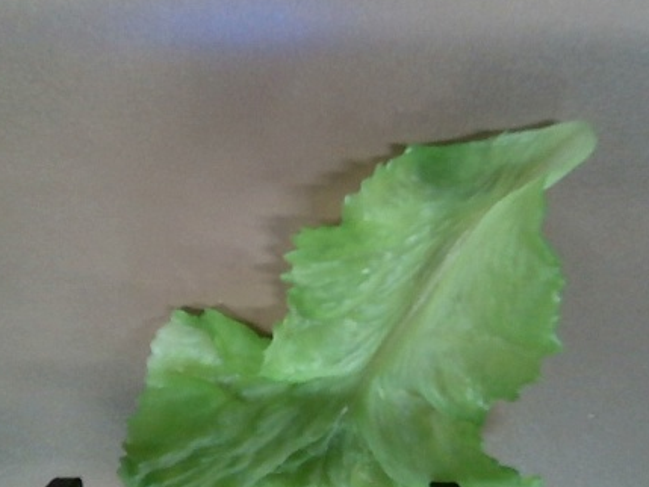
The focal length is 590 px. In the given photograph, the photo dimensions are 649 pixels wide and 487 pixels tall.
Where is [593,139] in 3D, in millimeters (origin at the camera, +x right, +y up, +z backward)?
(61, 23, -136)

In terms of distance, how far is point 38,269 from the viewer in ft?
0.480

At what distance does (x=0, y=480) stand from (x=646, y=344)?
19.9 centimetres

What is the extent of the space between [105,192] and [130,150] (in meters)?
0.013

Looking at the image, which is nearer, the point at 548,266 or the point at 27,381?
the point at 548,266

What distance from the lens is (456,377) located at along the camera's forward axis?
0.474 feet

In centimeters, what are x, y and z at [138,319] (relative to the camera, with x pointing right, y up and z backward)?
(-5.0, -2.0, -15.4)

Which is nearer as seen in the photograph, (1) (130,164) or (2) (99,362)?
(1) (130,164)

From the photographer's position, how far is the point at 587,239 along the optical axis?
0.148 meters

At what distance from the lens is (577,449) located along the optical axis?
7.01 inches

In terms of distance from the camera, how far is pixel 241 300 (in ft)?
0.500

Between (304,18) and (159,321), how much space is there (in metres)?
0.084

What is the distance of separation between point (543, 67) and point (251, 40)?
6.3 centimetres

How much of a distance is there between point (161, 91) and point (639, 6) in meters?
0.102

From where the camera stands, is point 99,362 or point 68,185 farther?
point 99,362

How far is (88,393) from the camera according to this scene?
16.4cm

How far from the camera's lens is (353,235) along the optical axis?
5.40 inches

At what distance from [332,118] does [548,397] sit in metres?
0.102

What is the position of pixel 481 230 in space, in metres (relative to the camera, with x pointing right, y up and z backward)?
(0.036, 0.003, -0.135)

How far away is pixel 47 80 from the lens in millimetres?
127

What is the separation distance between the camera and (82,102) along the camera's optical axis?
0.129 m
